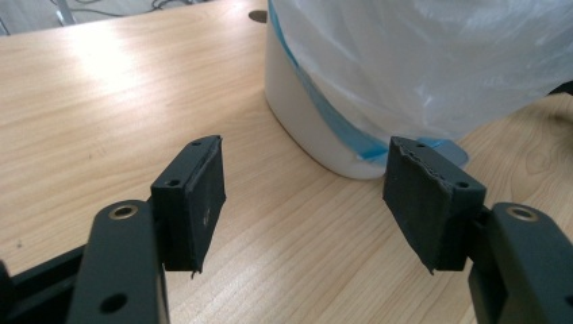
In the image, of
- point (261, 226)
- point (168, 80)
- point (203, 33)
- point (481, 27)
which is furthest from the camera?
point (203, 33)

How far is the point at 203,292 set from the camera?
0.605 feet

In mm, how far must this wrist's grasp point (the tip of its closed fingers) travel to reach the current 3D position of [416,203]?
39

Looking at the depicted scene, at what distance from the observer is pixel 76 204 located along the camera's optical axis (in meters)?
0.213

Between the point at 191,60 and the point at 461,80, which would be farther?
the point at 191,60

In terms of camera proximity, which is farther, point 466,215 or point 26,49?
point 26,49

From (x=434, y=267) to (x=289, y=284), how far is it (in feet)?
0.426

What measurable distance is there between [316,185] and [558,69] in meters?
0.167

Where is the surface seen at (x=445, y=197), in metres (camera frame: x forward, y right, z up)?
(0.075, 0.041, -0.009)

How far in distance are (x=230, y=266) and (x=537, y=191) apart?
297mm

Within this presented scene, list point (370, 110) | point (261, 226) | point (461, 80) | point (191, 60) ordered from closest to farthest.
1. point (461, 80)
2. point (370, 110)
3. point (261, 226)
4. point (191, 60)

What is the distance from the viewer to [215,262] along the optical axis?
0.198 m

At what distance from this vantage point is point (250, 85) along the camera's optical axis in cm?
33.7

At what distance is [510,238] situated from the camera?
0.062 m

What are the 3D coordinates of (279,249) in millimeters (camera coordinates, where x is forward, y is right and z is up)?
(210, -5, -62)

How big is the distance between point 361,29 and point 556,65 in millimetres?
98

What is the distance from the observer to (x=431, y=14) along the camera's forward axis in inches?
4.81

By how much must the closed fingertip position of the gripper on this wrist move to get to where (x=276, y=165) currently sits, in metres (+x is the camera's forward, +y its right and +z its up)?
(0.150, -0.019, -0.001)

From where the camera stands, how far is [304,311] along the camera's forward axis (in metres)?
0.185

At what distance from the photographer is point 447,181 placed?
0.077 m

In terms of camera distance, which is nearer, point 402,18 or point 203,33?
point 402,18

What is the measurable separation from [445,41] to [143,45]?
1.169 feet

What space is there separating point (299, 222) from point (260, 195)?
0.039 metres

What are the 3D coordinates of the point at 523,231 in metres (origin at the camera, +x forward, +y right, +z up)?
(0.064, 0.052, -0.015)

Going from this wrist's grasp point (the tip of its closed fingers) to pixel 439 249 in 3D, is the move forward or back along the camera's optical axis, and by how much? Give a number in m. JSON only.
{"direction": "back", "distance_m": 0.032}

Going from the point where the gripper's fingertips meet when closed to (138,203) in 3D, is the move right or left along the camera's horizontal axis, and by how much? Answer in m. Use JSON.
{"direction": "left", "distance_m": 0.048}

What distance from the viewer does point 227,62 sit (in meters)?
0.363
